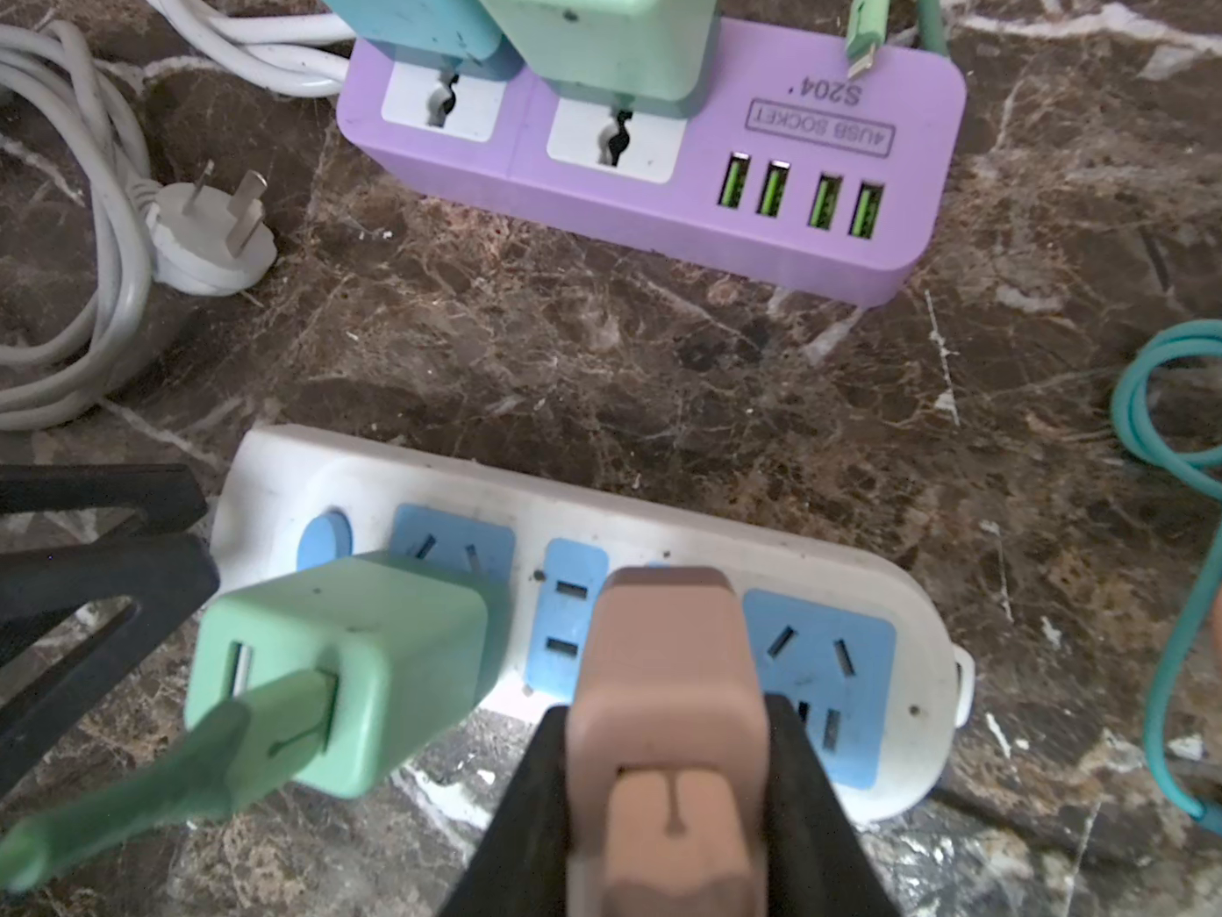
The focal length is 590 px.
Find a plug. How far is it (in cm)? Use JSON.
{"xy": [667, 631], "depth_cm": 8.6}
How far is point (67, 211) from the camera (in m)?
0.214
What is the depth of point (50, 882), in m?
0.194
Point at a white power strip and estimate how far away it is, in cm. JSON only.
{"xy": [912, 603], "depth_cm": 12.8}
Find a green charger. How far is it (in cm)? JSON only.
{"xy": [348, 666], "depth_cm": 9.9}
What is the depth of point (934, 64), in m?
0.133
